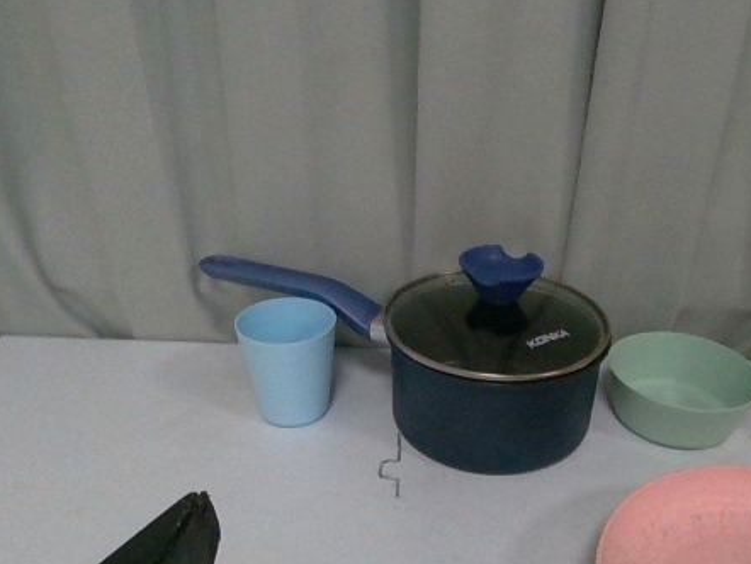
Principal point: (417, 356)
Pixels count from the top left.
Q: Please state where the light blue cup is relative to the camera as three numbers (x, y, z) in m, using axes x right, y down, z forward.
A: -0.104, 0.021, 0.510
